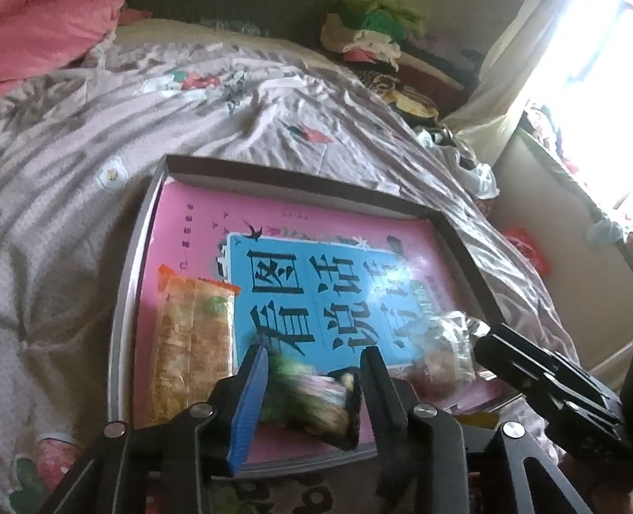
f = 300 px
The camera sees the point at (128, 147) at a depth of 218mm.
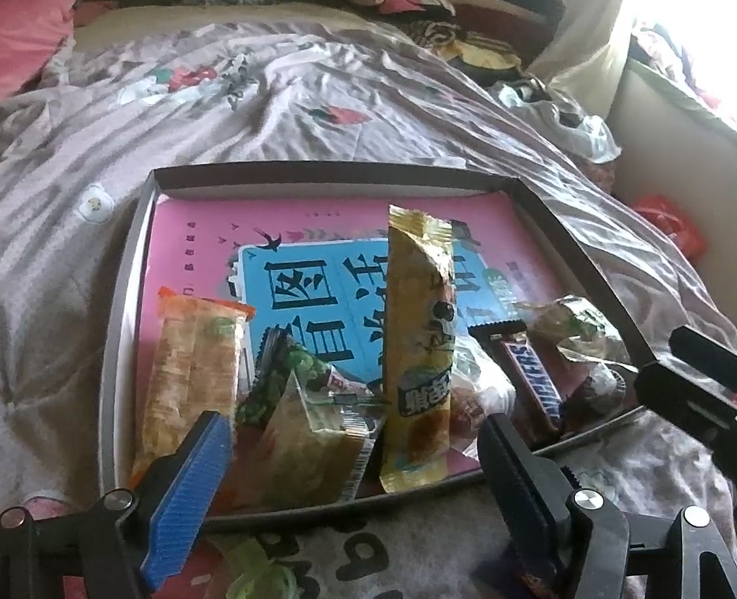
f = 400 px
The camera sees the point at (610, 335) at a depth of 210mm.
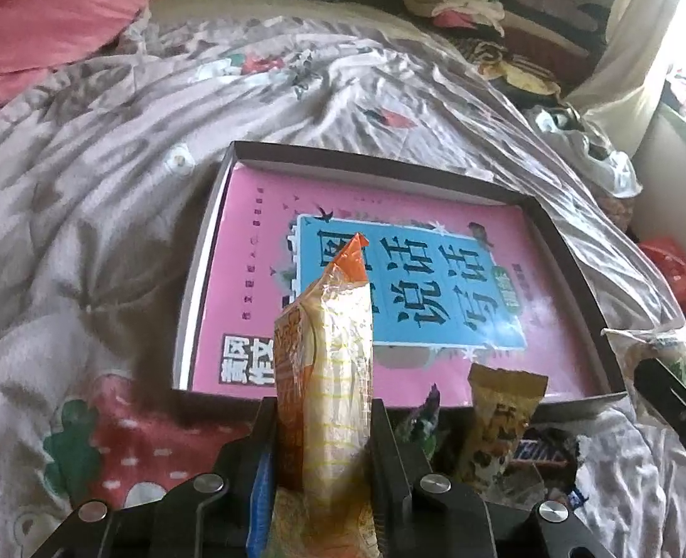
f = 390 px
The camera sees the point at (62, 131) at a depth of 305mm.
